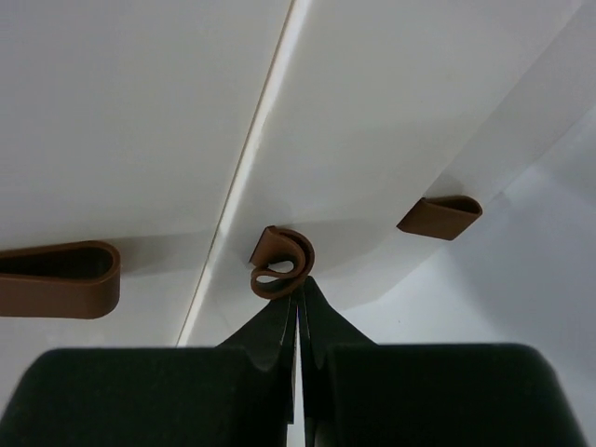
<question>Checking: how far is the spot at pixel [516, 121] from my camera right now, in m? Digits only.</question>
<answer>0.135</answer>
<question>What distance separates the spot at pixel [133, 99] from the camera, in m? Digits only.</question>
<answer>0.067</answer>
<question>Next: the spot at pixel [35, 106] or the drawer handle seen at [279, 261], which is closer to the camera?</question>
<answer>spot at pixel [35, 106]</answer>
<question>Tell me the distance from the viewpoint to the spot at pixel [47, 213]. Report lengths in m. Digits only.</question>
<answer>0.080</answer>
<question>The spot at pixel [95, 313] vs the spot at pixel [415, 305]: is the first one farther from the camera?</question>
<answer>no</answer>
